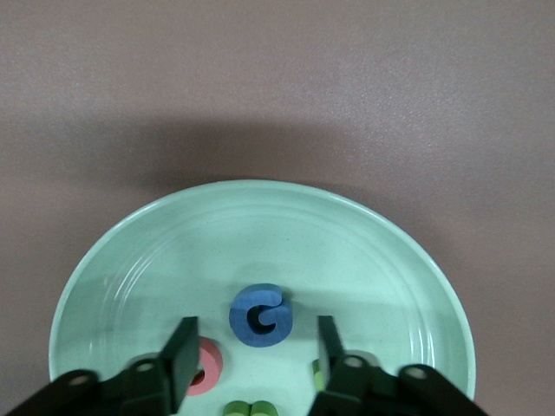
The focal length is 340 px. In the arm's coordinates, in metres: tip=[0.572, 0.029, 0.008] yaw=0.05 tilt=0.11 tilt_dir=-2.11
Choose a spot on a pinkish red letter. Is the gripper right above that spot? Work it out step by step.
Pinkish red letter: pixel (208, 367)
Going straight down, the gripper lands at: (257, 329)
Offset right in the image ≈ -0.026 m
Offset up in the image ≈ -0.024 m
Image right, in the arm's axes = (cos(yaw), sin(yaw)) = (cos(0.05), sin(0.05)) = (0.999, 0.050)
Image up, in the arm's axes = (-sin(yaw), cos(yaw)) = (-0.050, 0.999)
Move = offset right · image right + offset up · image up = -0.026 · (0.999, 0.050) + (-0.024) · (-0.050, 0.999) = (-0.025, -0.025) m
Target = tip + move = (0.572, 0.029) + (-0.025, -0.025) = (0.547, 0.004) m
Distance to move = √((-0.025)² + (-0.025)²) = 0.035 m
Lined up (within 0.02 m)? 0.035 ≥ 0.02, so no
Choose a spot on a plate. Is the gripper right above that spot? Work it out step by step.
Plate: pixel (260, 235)
Going straight down, the gripper lands at: (257, 329)
Offset right in the image ≈ 0.002 m
Offset up in the image ≈ 0.047 m
Image right, in the arm's axes = (cos(yaw), sin(yaw)) = (cos(0.05), sin(0.05)) = (0.999, 0.050)
Image up, in the arm's axes = (-sin(yaw), cos(yaw)) = (-0.050, 0.999)
Move = offset right · image right + offset up · image up = 0.002 · (0.999, 0.050) + 0.047 · (-0.050, 0.999) = (0.000, 0.047) m
Target = tip + move = (0.572, 0.029) + (0.000, 0.047) = (0.572, 0.076) m
Distance to move = √(0.000² + 0.047²) = 0.047 m
Lined up (within 0.02 m)? 0.047 ≥ 0.02, so no
